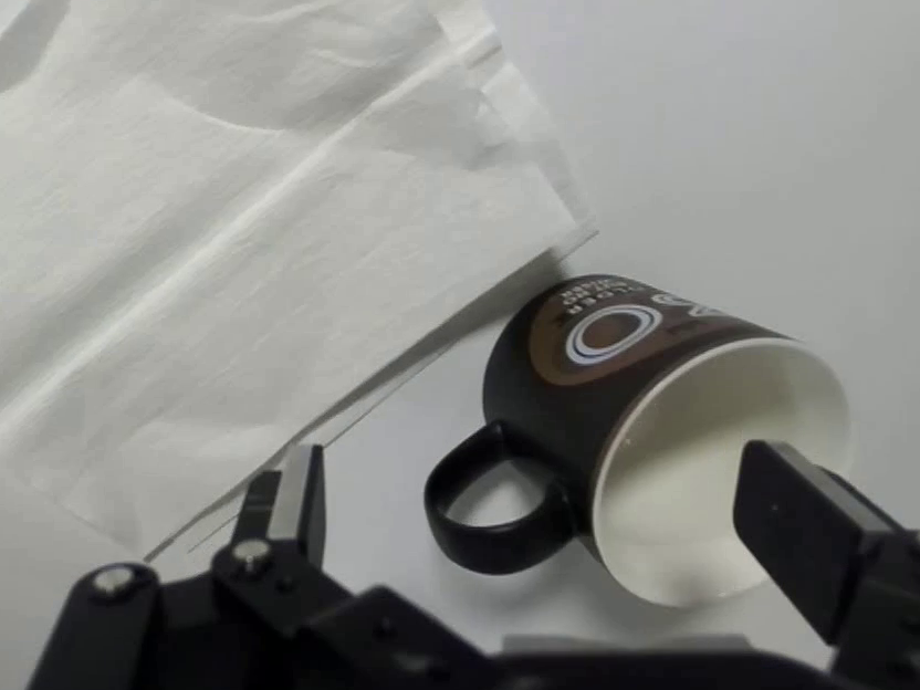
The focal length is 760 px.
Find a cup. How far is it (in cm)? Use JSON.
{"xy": [637, 380], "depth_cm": 21.6}
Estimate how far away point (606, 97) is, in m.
0.273
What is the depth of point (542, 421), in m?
0.249
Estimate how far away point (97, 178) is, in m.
0.234
